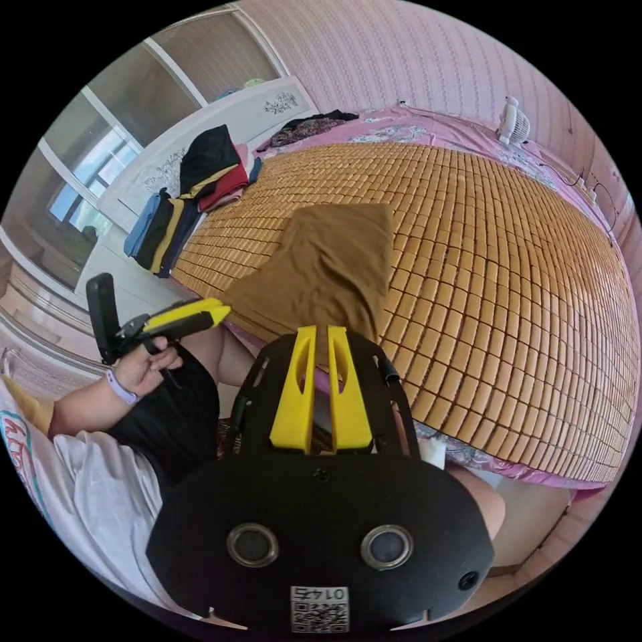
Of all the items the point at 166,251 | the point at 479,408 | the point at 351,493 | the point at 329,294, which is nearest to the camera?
the point at 351,493

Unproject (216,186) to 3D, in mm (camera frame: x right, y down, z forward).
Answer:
(-420, -559, 551)

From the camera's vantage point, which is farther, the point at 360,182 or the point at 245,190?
the point at 245,190

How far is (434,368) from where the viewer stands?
21.6 cm

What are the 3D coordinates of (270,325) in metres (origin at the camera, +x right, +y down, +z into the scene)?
(-0.089, -0.004, 0.316)

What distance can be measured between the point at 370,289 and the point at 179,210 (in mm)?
786

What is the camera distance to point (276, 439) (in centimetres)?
5.8

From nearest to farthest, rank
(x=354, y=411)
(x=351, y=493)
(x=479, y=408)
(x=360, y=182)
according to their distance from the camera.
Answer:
(x=351, y=493)
(x=354, y=411)
(x=479, y=408)
(x=360, y=182)

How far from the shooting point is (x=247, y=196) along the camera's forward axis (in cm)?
59.0

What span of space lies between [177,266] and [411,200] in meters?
0.808

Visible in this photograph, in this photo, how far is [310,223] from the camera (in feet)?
1.272

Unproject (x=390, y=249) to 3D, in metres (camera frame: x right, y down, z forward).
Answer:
(0.120, -0.138, 0.300)

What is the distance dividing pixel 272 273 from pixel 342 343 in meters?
0.313

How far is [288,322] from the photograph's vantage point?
30.6 cm

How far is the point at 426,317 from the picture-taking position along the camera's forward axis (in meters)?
0.241

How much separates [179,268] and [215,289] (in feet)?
1.109

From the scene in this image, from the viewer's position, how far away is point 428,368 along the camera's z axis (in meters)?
0.218

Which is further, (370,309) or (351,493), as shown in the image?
(370,309)

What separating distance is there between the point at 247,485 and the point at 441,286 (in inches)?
12.19

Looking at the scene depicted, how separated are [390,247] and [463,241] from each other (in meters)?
0.139

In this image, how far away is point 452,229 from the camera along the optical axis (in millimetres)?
275

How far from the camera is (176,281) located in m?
0.579

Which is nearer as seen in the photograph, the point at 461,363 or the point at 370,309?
the point at 461,363
